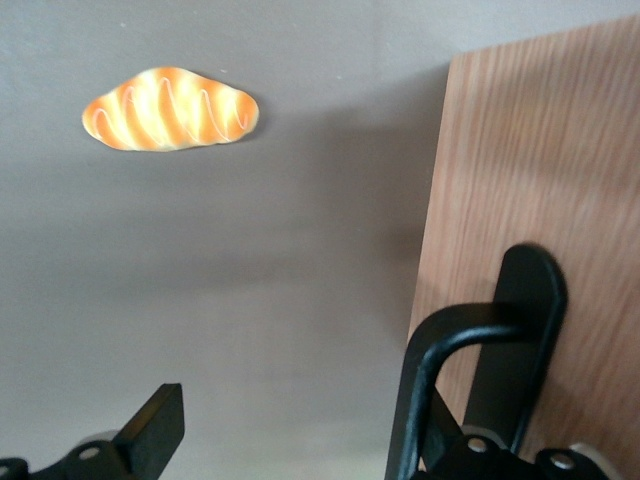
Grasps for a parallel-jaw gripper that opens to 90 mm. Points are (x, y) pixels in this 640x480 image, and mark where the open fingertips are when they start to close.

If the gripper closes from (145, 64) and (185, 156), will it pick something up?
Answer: Yes

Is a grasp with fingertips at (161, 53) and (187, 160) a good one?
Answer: Yes

